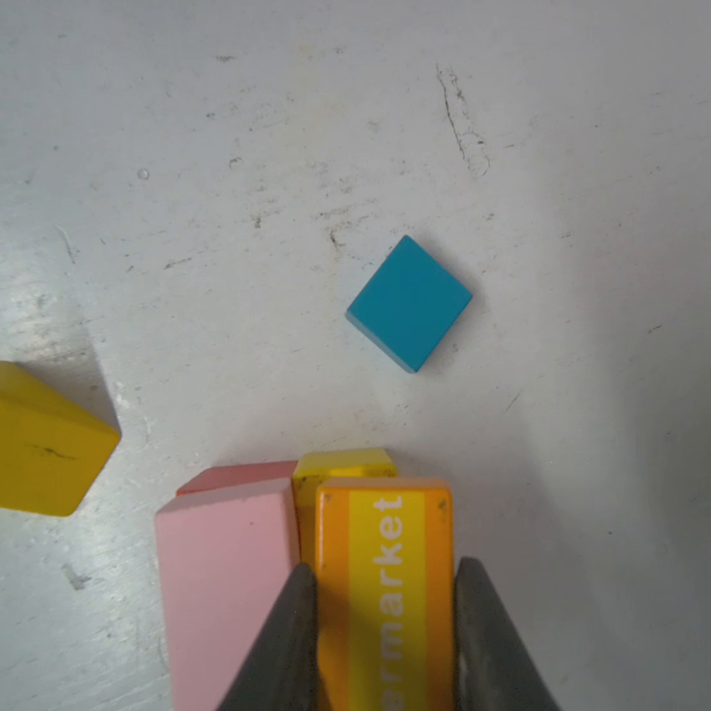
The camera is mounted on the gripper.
Q: How wide does the hand have to open to take the teal cube? A rough figure will do.
A: My estimate is 28 mm.
Q: quick check: the teal cube or the orange block at (386, 652) closer to cam?
A: The orange block is closer.
